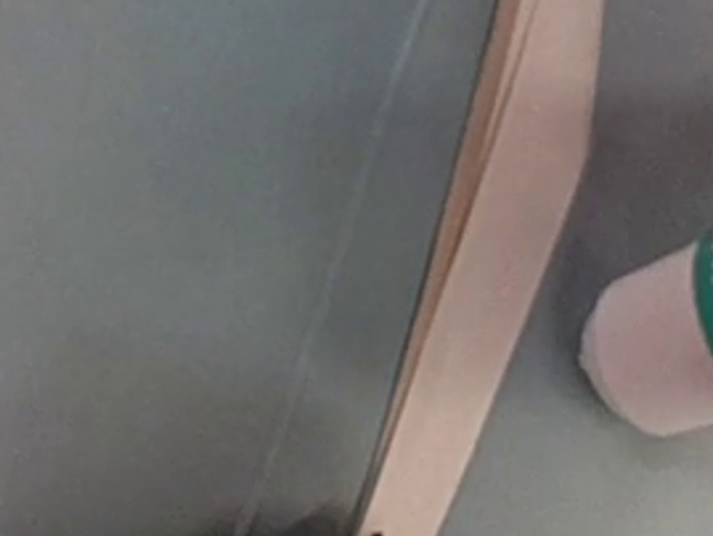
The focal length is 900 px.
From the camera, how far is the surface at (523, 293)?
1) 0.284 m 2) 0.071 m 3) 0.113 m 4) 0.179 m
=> 3)
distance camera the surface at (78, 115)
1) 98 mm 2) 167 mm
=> 1)
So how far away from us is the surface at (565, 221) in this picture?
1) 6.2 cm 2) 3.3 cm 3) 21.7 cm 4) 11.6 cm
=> 4)
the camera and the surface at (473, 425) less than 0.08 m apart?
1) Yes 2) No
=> 2)
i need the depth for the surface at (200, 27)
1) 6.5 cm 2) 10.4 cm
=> 2)
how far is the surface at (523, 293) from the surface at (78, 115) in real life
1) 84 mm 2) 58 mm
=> 2)
